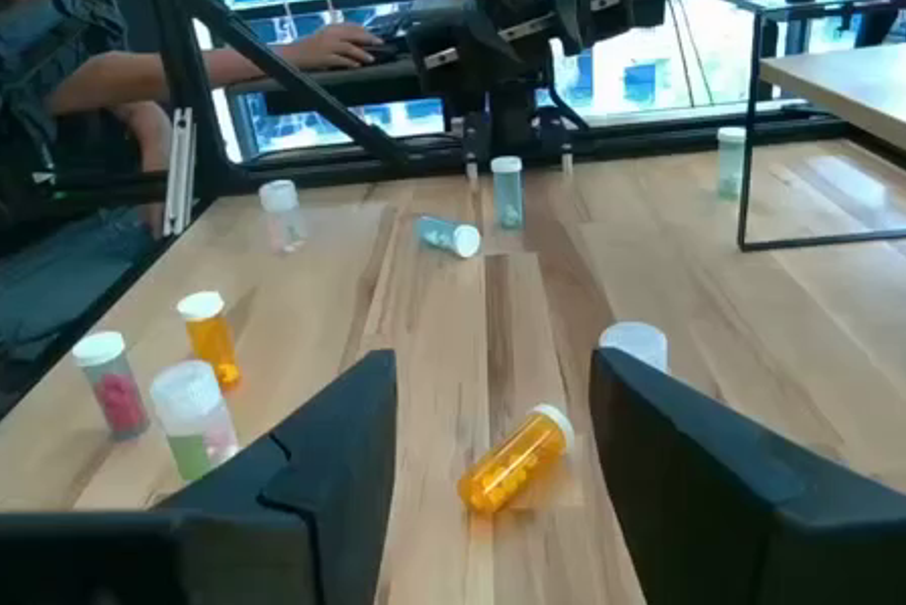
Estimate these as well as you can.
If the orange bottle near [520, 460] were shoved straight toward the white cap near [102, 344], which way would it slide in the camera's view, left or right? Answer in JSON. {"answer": "left"}
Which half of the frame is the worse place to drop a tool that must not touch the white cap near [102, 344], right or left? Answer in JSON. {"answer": "left"}
